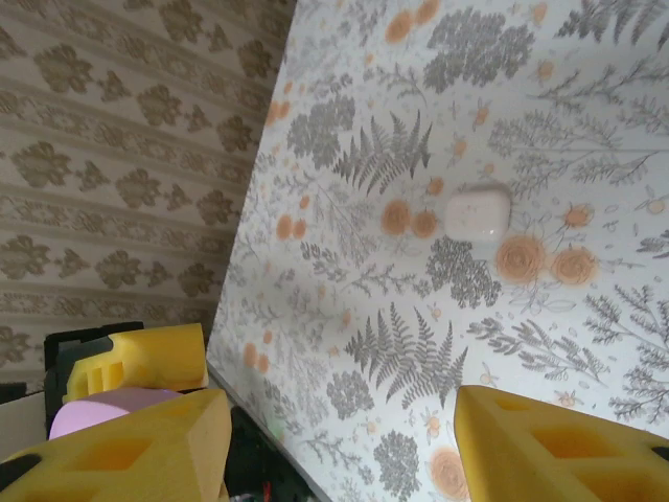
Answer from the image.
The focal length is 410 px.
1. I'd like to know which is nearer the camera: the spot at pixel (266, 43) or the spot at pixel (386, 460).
The spot at pixel (386, 460).
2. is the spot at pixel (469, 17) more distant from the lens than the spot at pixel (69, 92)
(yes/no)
No.
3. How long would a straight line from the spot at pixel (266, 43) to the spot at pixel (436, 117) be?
0.471 m.
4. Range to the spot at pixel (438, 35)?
0.443 m.
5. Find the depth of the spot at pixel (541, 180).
0.333 m.
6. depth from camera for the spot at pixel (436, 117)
0.426 m.
